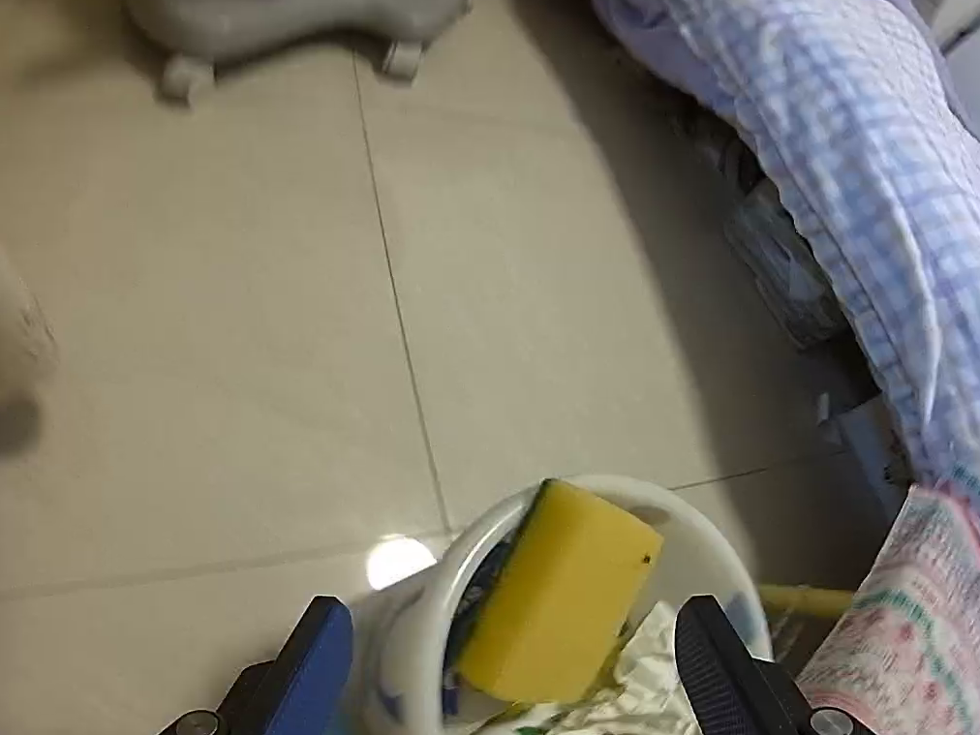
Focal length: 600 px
What's the depth to the round white plastic bin? Use cm. Round it.

21

distance camera the yellow sponge
Use cm. Round it.

22

Quick question, how long is the yellow sponge? Use cm. Round it.

9

